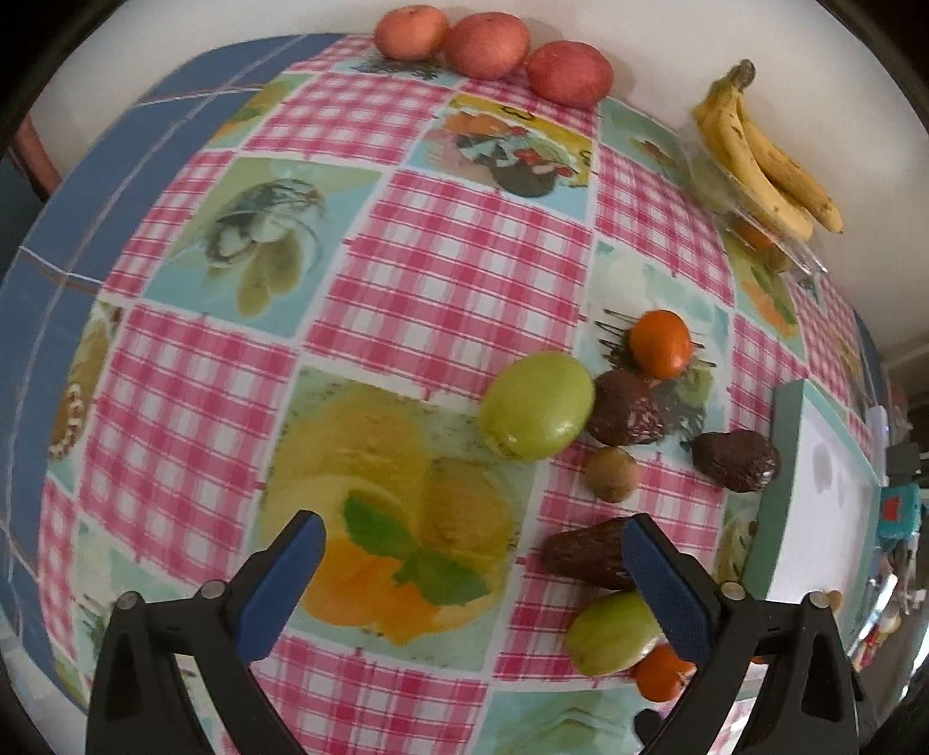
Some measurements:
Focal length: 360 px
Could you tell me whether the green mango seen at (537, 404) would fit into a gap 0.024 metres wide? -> nope
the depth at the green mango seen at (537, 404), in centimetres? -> approximately 12.7 centimetres
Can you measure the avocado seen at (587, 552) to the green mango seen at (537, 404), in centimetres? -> approximately 6.4 centimetres
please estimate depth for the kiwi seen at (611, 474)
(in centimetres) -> approximately 14.3 centimetres
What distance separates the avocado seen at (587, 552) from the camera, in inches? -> approximately 5.2 inches
